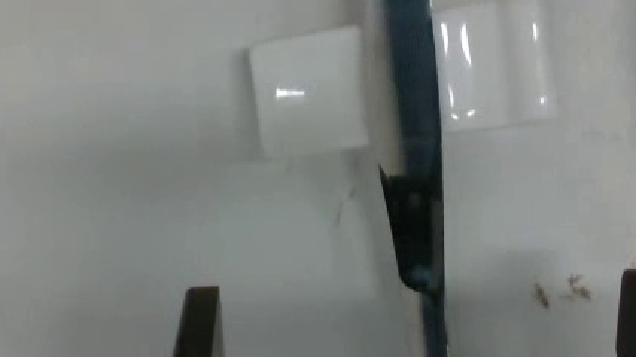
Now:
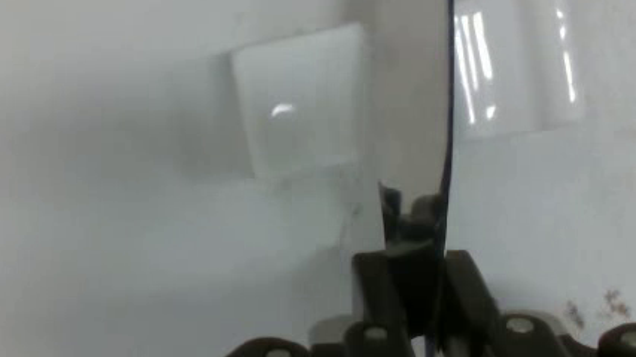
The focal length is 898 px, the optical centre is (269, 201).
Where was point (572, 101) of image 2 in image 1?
[543, 102]
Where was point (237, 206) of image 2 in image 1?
[249, 185]
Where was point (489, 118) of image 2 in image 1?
[470, 114]
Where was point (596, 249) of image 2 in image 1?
[563, 236]
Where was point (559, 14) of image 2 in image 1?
[534, 24]
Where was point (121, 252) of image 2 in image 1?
[145, 221]
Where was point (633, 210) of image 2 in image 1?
[597, 202]
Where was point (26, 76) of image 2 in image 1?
[70, 63]
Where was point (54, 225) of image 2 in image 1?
[88, 195]
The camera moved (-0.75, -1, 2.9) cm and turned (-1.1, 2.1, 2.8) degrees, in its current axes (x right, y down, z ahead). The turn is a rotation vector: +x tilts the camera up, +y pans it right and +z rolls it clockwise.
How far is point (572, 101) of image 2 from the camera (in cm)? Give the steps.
In image 1: (543, 102)
Lens distortion: small
Corrected for the turn = (543, 102) rotated by (1.1, -2.1, -2.8) degrees = (503, 73)
Parallax in x = 503 - 572 = -69 px
Pixels from centre = 503 - 269 = 234 px
Depth = (focal length * move right - pixels from centre * move ahead) / parallax = (898 * (-0.75) - 234 * 2.9) / (-69) = (-673.5 - 678.6) / (-69) = -1352.1 / (-69) = 19.6 cm
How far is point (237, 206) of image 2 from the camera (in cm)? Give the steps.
In image 1: (249, 185)
Lens distortion: small
Corrected for the turn = (249, 185) rotated by (1.1, -2.1, -2.8) degrees = (215, 170)
Parallax in y = 170 - 206 = -36 px
Pixels from centre = 170 - 201 = -31 px
Depth = (focal length * move down - pixels from centre * move ahead) / parallax = (898 * (-1) - (-31) * 2.9) / (-36) = (-898 - (-89.9)) / (-36) = -808.1 / (-36) = 22.4 cm
